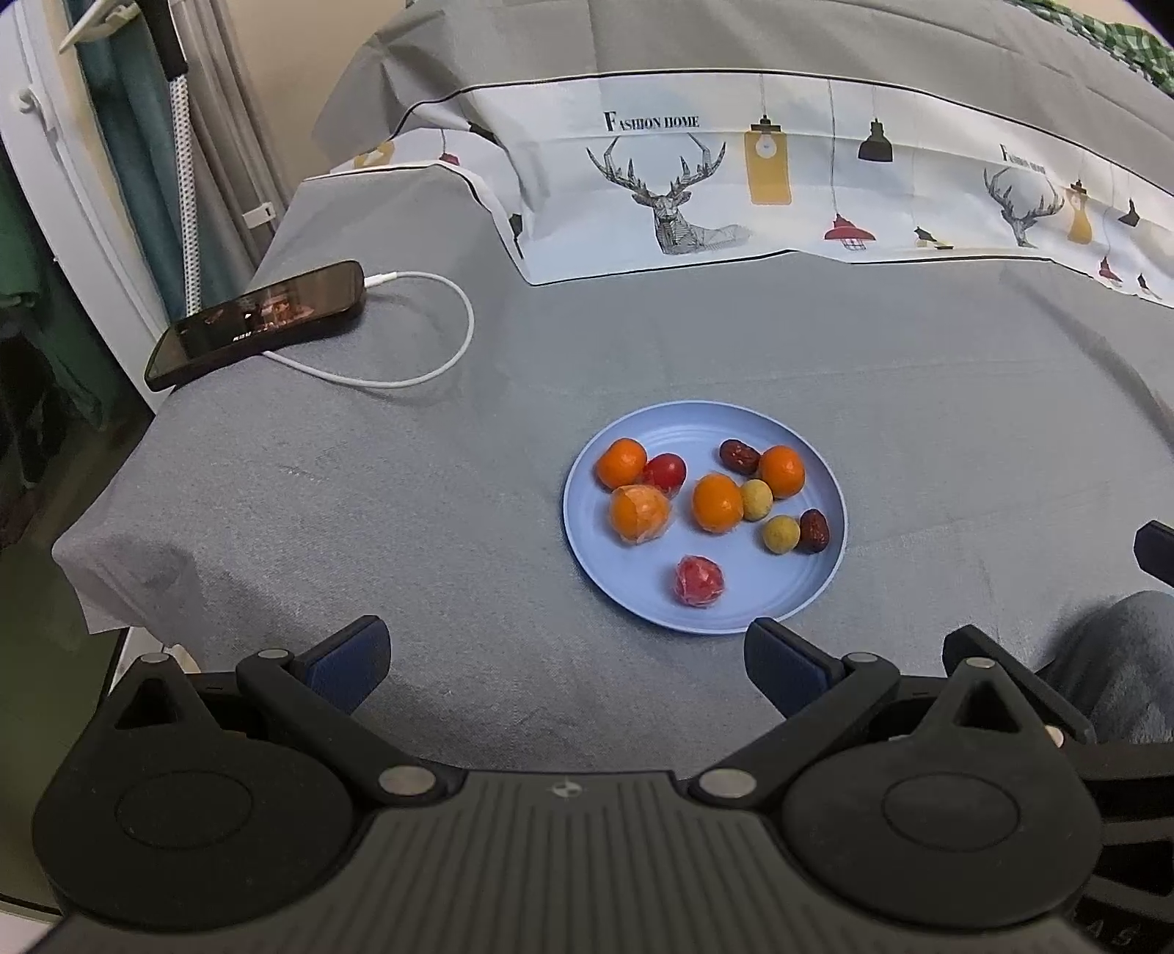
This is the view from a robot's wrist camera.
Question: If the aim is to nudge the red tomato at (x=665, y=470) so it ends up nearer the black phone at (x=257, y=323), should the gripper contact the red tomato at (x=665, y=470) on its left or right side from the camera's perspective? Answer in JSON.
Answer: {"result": "right"}

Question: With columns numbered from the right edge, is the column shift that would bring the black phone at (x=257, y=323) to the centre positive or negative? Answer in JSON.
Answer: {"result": "negative"}

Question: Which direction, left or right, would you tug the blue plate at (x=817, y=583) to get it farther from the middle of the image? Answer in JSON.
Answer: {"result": "right"}

